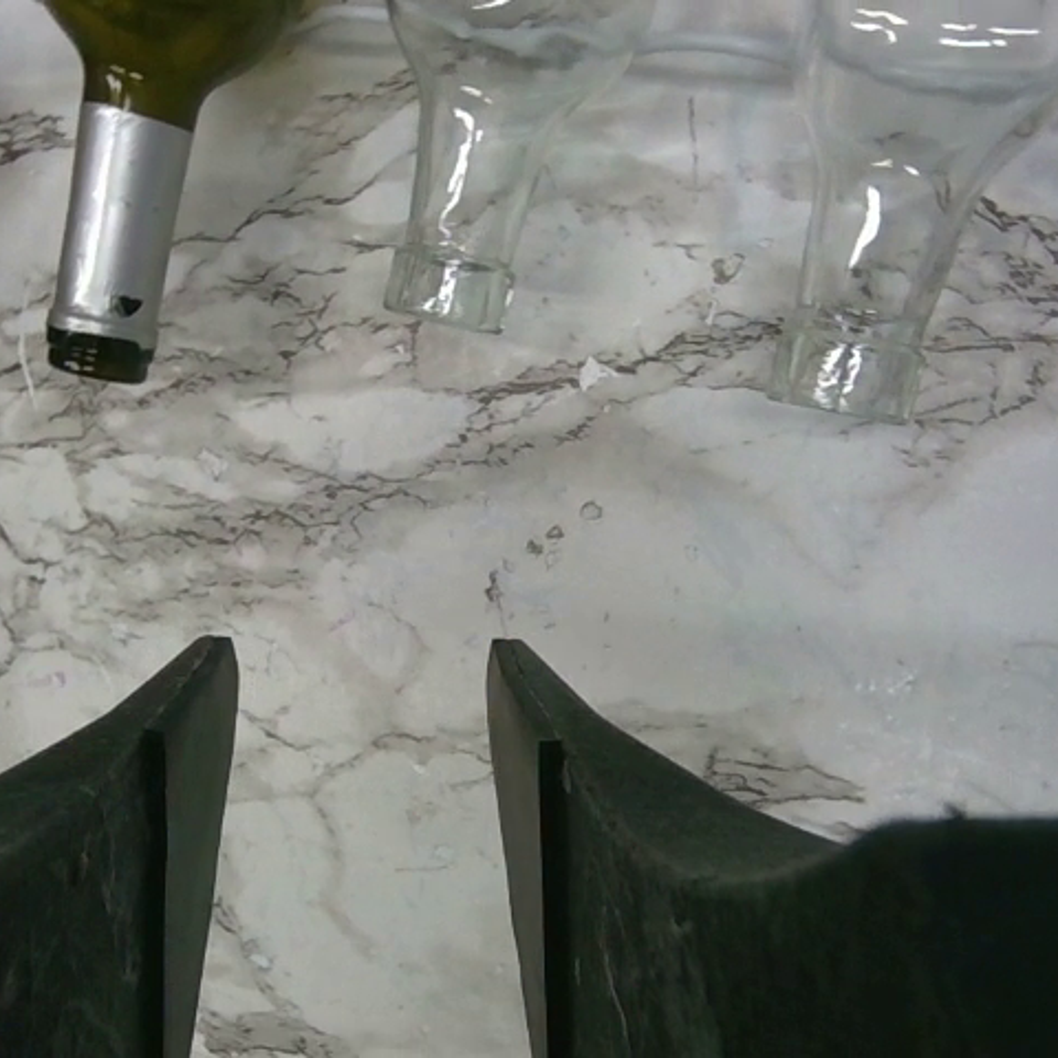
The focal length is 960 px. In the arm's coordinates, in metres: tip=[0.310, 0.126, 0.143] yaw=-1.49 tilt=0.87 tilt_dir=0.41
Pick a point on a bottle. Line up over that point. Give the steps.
Bottle: pixel (164, 49)
Where the gripper would land: (552, 574)
Offset right in the picture ~ -0.082 m
Offset up in the picture ~ 0.134 m
Picture right, in the arm's axes = (cos(yaw), sin(yaw)) = (cos(-1.49), sin(-1.49)) = (0.081, -0.997)
Picture up, in the arm's axes = (-sin(yaw), cos(yaw)) = (0.997, 0.081)
Move = offset right * picture right + offset up * picture up = -0.082 * (0.081, -0.997) + 0.134 * (0.997, 0.081) = (0.127, 0.093) m
Goal = tip + move = (0.310, 0.126) + (0.127, 0.093) = (0.437, 0.219) m
Distance to move = sqrt(0.127**2 + 0.093**2) = 0.157 m
Lined up before the move (within 0.02 m)? 0.157 >= 0.02, so no
